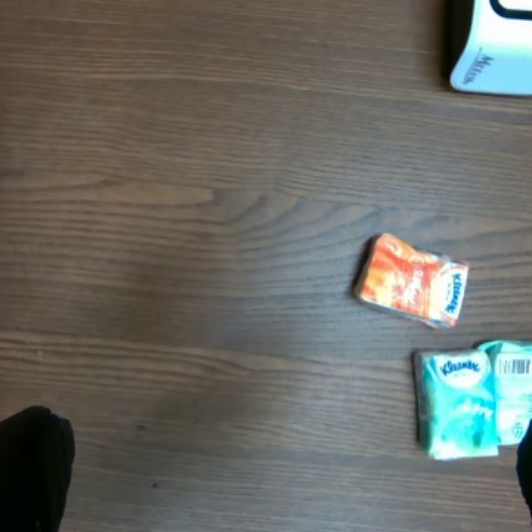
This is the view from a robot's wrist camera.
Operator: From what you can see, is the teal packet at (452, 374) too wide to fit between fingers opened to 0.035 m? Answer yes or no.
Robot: yes
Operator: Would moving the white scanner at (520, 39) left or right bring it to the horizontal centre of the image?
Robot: left
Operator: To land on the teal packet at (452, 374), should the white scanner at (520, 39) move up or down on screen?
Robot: down
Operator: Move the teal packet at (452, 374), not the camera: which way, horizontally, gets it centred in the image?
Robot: left
